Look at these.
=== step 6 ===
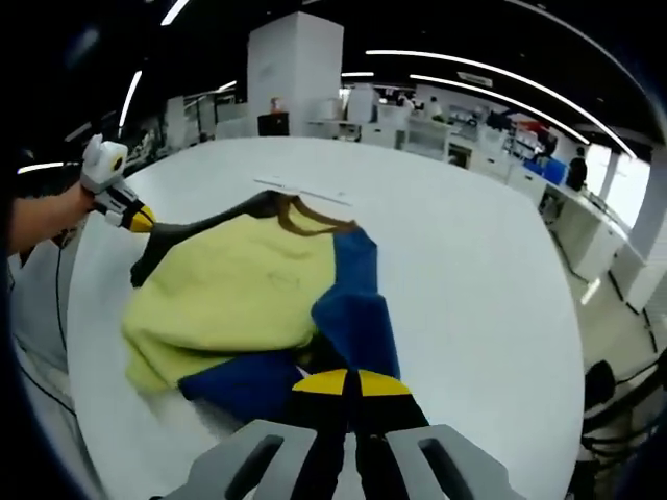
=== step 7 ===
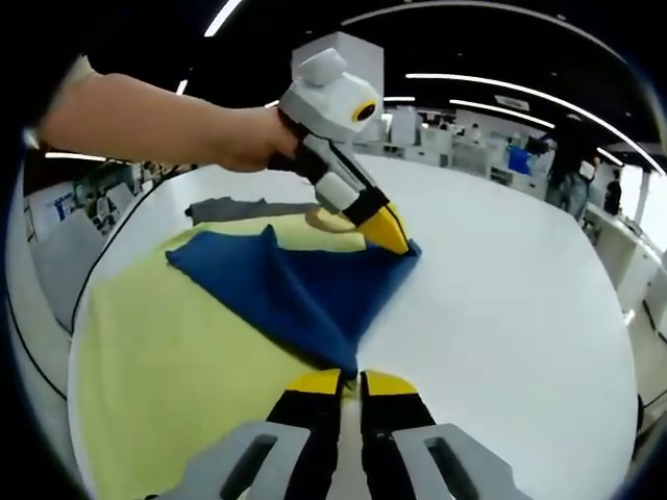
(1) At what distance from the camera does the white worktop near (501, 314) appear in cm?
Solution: around 16cm
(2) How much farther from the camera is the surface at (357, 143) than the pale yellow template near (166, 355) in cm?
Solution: around 236cm
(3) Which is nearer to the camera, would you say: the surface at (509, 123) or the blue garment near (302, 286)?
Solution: the blue garment near (302, 286)
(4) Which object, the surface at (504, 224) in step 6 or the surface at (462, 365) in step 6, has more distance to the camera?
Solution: the surface at (504, 224) in step 6
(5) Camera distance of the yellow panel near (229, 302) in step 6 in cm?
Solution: around 18cm
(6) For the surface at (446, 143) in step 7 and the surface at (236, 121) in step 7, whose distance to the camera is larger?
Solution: the surface at (446, 143) in step 7
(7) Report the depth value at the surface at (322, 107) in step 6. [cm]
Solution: around 211cm
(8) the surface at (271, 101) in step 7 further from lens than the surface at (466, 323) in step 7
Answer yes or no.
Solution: yes
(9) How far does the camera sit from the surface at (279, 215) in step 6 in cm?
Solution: around 34cm
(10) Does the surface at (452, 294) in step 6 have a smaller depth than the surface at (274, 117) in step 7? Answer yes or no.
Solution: no
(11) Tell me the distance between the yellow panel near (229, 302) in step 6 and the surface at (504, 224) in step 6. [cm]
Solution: around 51cm
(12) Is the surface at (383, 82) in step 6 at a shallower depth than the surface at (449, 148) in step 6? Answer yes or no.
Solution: no
